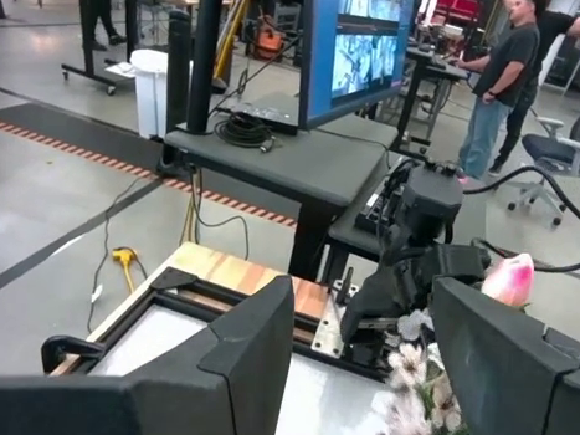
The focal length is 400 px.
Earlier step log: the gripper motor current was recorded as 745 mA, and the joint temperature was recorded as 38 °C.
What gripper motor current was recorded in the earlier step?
The recorded gripper motor current was 745 mA.
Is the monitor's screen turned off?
No, the screen is turned on.
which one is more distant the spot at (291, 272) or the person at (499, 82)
The farther one is the person at (499, 82).
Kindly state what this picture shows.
The picture shows a robotics workspace seen past dark gripper jaws, with artificial-looking flowers, a black robotic device, a monitor on a desk and people in the background.
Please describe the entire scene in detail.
The photo shows an indoor workspace with a light grey floor, where dark gripper jaws in the foreground frame a table with a white surface and a wooden edge. A black robotic device stands at the table's edge near pale blossoms and a pink flower bud, and a monitor stands on a dark grey desk behind it. People, a wheeled chair and assorted equipment appear in the background.
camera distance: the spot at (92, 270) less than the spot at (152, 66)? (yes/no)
Yes
